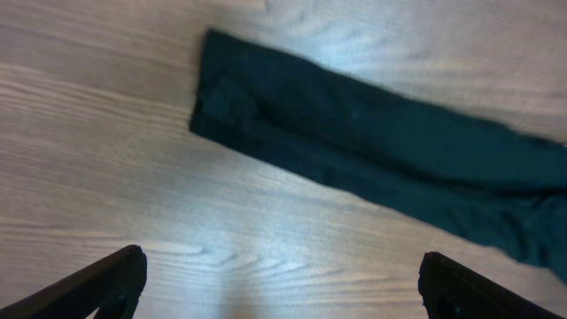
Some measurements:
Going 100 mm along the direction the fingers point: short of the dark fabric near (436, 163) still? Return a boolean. True
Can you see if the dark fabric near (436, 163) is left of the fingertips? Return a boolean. False
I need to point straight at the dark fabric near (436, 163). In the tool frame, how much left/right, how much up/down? Right by 177 mm; down by 78 mm
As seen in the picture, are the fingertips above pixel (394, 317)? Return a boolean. True
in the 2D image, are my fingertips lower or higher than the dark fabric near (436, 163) Lower
